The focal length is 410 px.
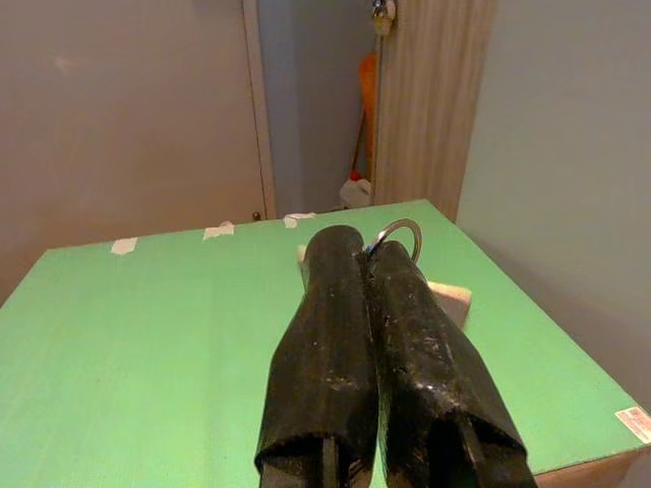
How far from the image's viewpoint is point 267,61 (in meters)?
1.099

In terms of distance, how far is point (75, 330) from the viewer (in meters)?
0.451

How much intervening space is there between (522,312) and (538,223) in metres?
0.109

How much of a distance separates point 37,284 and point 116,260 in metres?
0.096

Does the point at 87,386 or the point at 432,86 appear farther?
the point at 432,86

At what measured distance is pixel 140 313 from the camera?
18.58 inches

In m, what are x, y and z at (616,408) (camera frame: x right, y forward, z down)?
(0.244, 0.342, 0.140)

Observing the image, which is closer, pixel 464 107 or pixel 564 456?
pixel 564 456

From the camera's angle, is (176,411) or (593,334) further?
(593,334)

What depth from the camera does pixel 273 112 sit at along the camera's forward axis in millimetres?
1169

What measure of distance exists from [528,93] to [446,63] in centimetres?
32.5

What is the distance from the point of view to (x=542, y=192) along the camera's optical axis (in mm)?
470

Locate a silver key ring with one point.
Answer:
[399, 223]

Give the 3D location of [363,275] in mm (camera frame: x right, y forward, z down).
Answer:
(8, 81, 7)

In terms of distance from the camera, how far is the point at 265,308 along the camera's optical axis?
1.532 feet

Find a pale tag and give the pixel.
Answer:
(449,300)

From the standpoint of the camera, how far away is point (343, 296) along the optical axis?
0.069 metres

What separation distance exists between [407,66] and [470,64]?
19.5 centimetres

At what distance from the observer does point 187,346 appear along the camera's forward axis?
1.385ft
